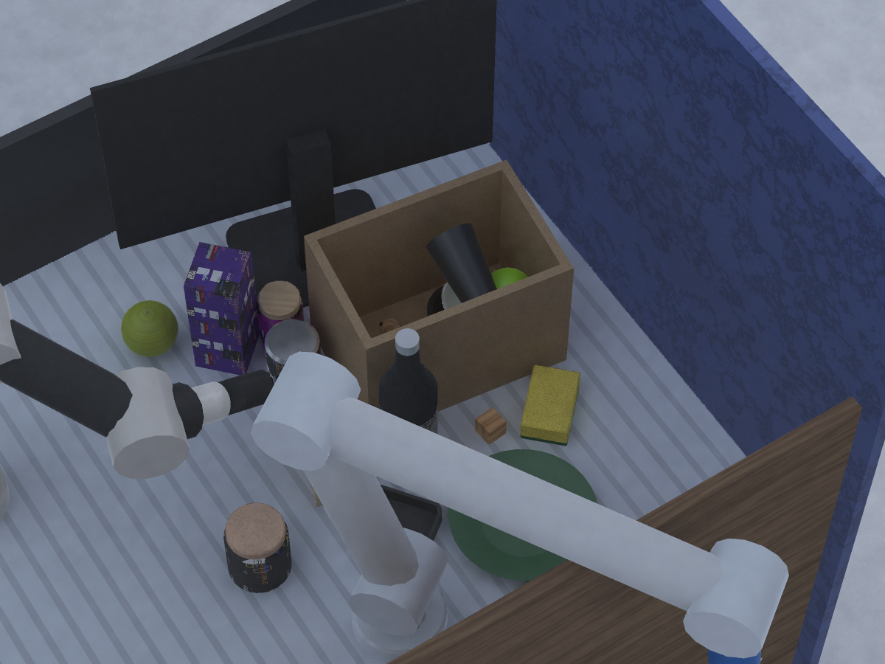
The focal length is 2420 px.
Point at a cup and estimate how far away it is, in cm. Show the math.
Position in the image: (462, 262)
Edge pixels: (447, 231), (473, 298)
Apparent size = √((473 − 447)² + (298 − 231)²) = 72 px
Actual size ≈ 9.6 cm
Distance from the camera = focal length × actual size ÷ apparent size = 2420 × 9.6 ÷ 72 = 322.7 cm
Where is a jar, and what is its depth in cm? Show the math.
Position in the image: (257, 547)
Edge pixels: (251, 503), (264, 592)
Apparent size = √((264 − 251)² + (592 − 503)²) = 90 px
Actual size ≈ 12.1 cm
Distance from the camera = focal length × actual size ÷ apparent size = 2420 × 12.1 ÷ 90 = 325.4 cm
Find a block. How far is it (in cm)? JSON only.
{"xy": [490, 426], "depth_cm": 326.5}
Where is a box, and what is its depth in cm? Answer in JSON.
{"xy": [222, 308], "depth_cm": 321.5}
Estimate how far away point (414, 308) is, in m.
3.404
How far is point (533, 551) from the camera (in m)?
3.187
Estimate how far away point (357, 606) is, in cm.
302.5
